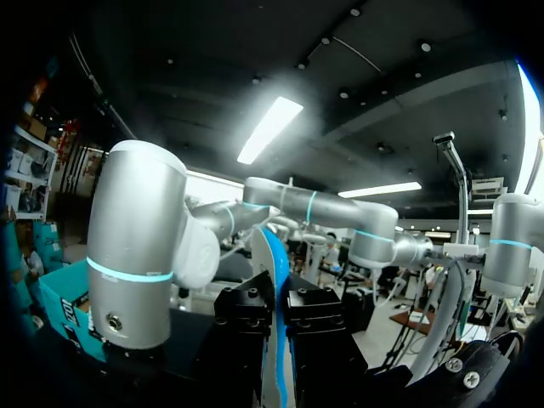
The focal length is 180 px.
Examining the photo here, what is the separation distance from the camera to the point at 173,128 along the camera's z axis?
3.27 meters

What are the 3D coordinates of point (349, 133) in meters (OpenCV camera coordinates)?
(1.050, -1.105, 2.279)

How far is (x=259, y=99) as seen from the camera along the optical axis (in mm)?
2271

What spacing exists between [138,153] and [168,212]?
2.23 inches

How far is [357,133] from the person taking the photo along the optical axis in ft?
8.29

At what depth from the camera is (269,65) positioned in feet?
5.42

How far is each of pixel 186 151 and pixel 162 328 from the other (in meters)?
5.12

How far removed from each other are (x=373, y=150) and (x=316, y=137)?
1096 millimetres

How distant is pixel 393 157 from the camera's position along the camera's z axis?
2791mm

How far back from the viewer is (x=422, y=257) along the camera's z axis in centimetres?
51.7

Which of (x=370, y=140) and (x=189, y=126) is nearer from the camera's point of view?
(x=370, y=140)

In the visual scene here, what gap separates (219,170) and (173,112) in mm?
2122

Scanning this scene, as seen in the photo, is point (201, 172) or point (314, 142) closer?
point (314, 142)

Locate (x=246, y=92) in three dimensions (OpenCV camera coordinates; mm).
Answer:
(-432, -1681, 2154)

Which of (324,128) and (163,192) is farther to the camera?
(324,128)

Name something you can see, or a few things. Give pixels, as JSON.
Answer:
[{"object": "insole", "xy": [276, 357]}]

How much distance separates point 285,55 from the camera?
57.63 inches

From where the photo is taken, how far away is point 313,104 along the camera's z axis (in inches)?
86.74
